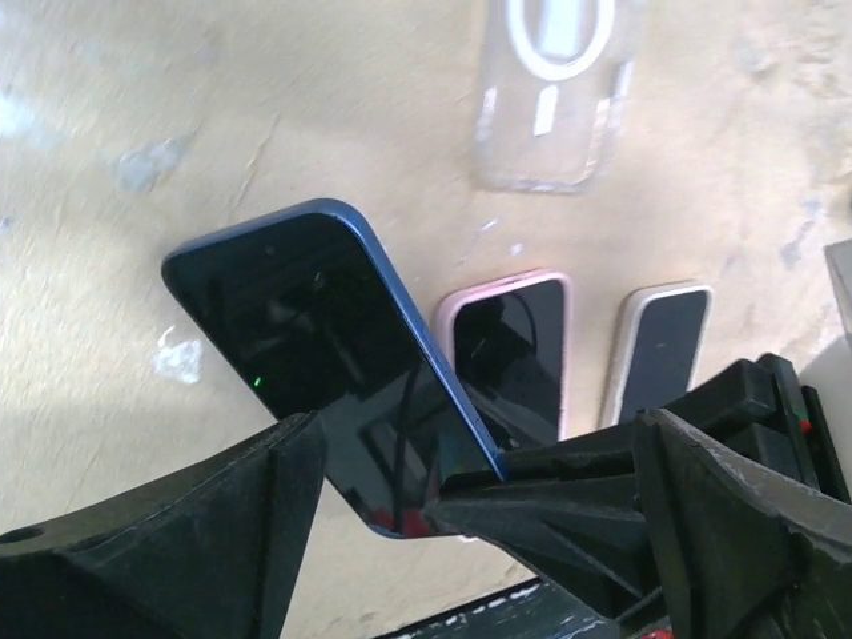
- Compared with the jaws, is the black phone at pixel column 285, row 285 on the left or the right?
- left
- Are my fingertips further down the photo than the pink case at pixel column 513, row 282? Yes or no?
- yes
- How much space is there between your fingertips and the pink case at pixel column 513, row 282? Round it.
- 5 inches
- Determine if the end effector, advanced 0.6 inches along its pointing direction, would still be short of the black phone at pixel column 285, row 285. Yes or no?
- yes
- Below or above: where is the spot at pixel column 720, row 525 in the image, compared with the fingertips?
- below
